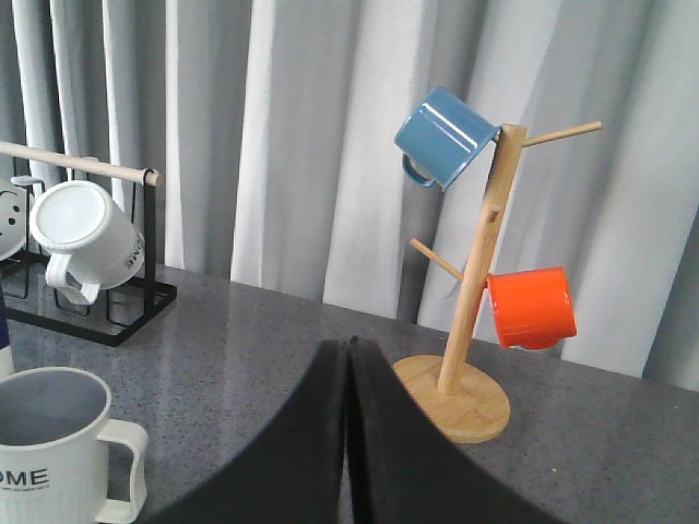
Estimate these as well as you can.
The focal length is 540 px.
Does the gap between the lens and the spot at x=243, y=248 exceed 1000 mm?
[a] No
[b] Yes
a
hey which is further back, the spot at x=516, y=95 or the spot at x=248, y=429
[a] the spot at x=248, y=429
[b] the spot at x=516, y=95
b
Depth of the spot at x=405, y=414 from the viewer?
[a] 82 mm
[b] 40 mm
a
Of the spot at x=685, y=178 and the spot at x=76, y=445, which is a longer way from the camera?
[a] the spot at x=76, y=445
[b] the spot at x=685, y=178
b
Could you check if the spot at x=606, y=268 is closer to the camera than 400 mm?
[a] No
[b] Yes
a
